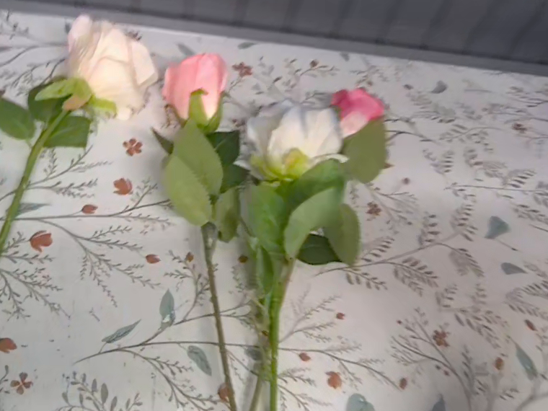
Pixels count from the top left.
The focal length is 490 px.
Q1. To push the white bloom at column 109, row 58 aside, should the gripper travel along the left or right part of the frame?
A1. Left

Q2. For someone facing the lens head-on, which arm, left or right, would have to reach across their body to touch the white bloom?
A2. Left

